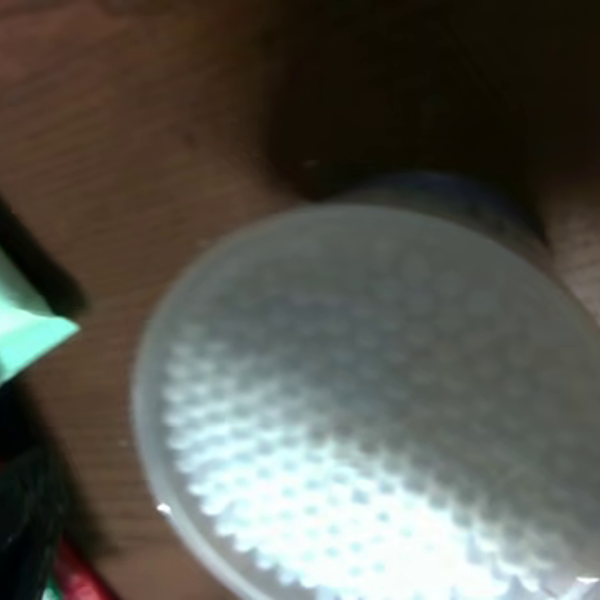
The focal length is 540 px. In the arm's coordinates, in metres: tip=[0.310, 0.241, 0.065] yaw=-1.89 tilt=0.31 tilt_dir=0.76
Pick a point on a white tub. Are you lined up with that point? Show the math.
White tub: pixel (382, 400)
Going straight down, the gripper lands at: (325, 496)
Error right in the picture ≈ 0.011 m
Error up in the picture ≈ 0.025 m
Picture right, in the arm's axes = (cos(yaw), sin(yaw)) = (cos(-1.89), sin(-1.89)) = (-0.314, -0.949)
Picture up, in the arm's axes = (-sin(yaw), cos(yaw)) = (0.949, -0.314)
Move = error right × picture right + error up × picture up = 0.011 × (-0.314, -0.949) + 0.025 × (0.949, -0.314) = (0.020, -0.018) m
Target = tip + move = (0.310, 0.241) + (0.020, -0.018) = (0.330, 0.223) m
Distance to move = √(0.020² + (-0.018)²) = 0.027 m
Lined up (within 0.02 m)? 0.027 ≥ 0.02, so no
